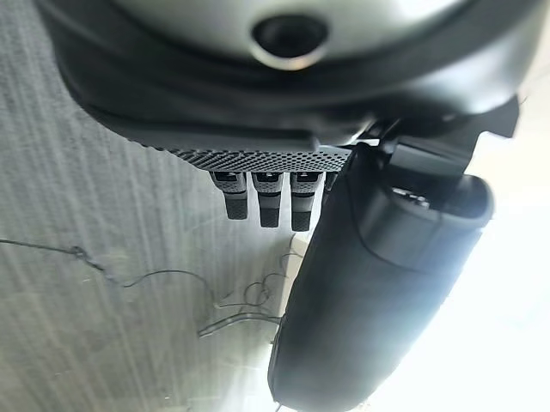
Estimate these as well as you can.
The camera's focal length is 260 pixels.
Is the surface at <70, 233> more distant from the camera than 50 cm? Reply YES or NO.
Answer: YES
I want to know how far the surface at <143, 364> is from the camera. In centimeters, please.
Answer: 100.9
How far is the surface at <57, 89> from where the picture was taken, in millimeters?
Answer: 534
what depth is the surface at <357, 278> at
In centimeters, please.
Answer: 6.5
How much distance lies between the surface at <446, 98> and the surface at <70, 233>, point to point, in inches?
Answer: 32.7
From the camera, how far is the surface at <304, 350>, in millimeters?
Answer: 80
